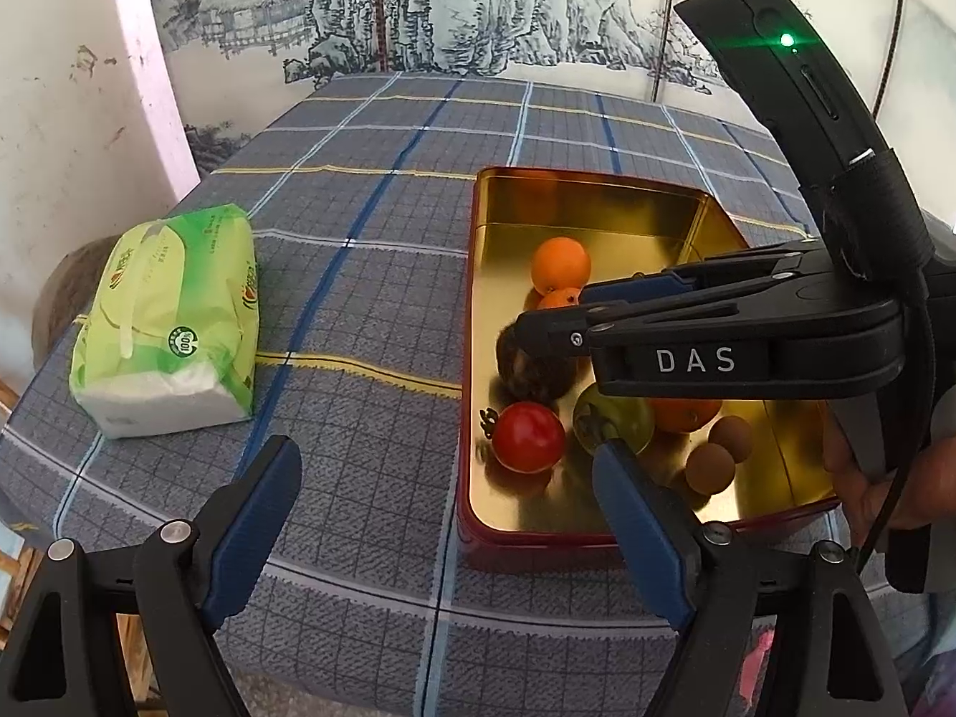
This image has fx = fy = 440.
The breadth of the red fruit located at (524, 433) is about 3 centimetres.
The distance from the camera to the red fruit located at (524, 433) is 17 centimetres.
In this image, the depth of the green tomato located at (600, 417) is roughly 18 centimetres.
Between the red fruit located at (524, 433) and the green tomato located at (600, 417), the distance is 3 centimetres.
